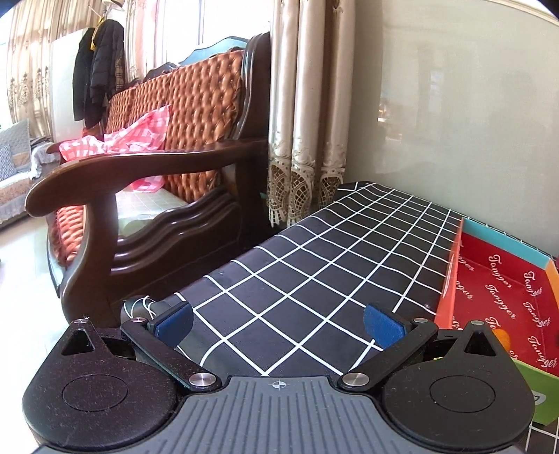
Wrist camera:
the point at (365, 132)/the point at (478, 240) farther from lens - the point at (365, 132)
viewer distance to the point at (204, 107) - 682 mm
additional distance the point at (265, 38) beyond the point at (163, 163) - 93 mm
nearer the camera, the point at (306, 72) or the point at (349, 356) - the point at (349, 356)
